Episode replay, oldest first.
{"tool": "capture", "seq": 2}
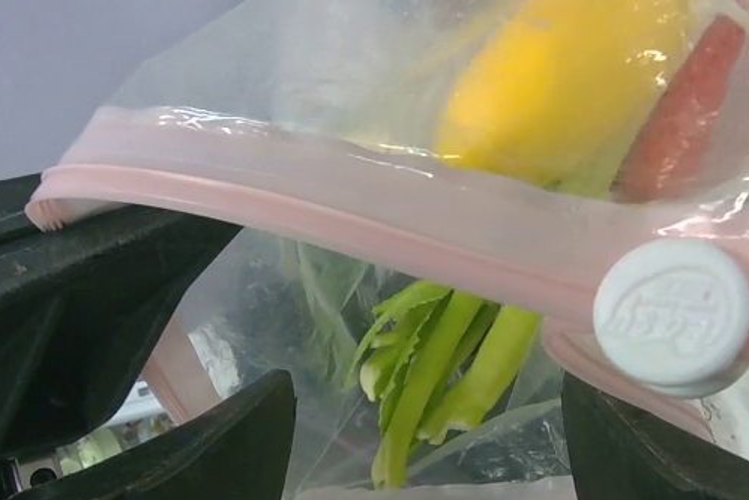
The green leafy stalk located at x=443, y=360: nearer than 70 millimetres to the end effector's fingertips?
yes
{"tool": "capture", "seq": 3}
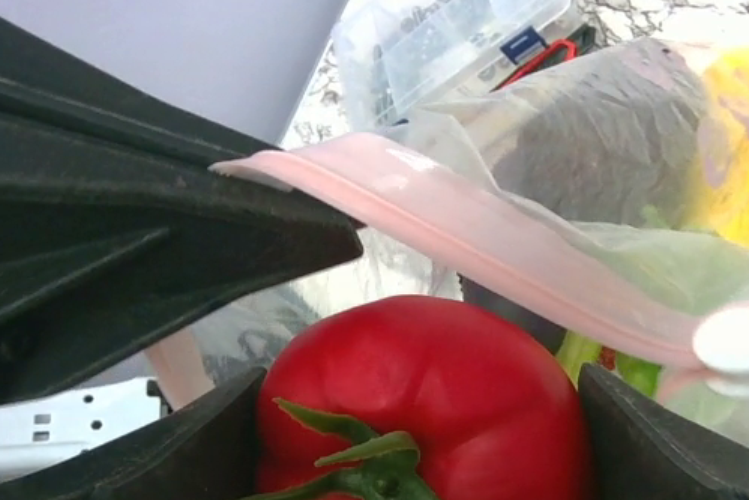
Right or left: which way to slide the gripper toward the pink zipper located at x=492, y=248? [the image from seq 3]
right
